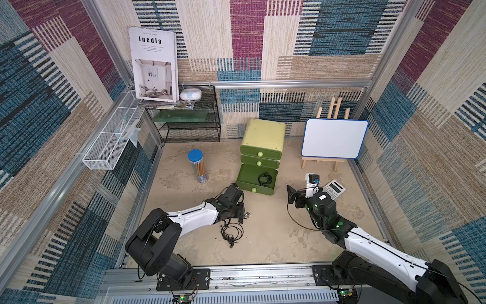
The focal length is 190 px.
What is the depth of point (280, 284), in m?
0.743
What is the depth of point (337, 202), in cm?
95.6
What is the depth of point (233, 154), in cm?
115.6
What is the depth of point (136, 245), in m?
0.453
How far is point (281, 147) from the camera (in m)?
0.905
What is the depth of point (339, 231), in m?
0.593
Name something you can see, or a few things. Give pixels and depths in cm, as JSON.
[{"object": "black earphones large loop", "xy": [259, 177], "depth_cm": 103.5}, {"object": "black earphones round coil", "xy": [264, 178], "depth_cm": 103.3}, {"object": "small whiteboard on easel", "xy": [325, 139], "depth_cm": 99.6}, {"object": "green three-drawer cabinet", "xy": [261, 147], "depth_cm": 88.8}, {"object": "green sheet on shelf", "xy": [161, 116], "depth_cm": 102.2}, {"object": "white calculator", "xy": [335, 189], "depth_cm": 98.1}]
